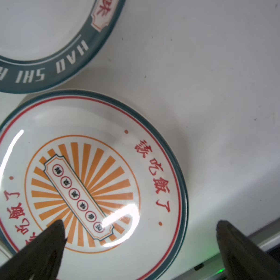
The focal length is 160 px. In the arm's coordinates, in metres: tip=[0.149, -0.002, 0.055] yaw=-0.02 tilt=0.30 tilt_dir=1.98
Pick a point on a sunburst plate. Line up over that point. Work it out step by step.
Sunburst plate: at (85, 189)
Spot straight below the gripper: (143, 190)
Gap right in the image ≈ -0.054 m
Gap up in the image ≈ -0.003 m
Image right, in the arm's axes = (cos(yaw), sin(yaw)) = (cos(-0.02), sin(-0.02)) = (1.000, -0.020)
Image up, in the arm's axes = (-sin(yaw), cos(yaw)) = (0.020, 1.000)
Move = gap right × image right + gap up × image up = -0.054 × (1.000, -0.020) + (-0.003) × (0.020, 1.000) = (-0.054, -0.002) m
Target = tip + move = (0.149, -0.002) + (-0.054, -0.002) = (0.095, -0.004) m
Length of the move = √((-0.054)² + (-0.002)²) = 0.054 m
Lined up before moving (within 0.02 m)? 0.054 ≥ 0.02, so no
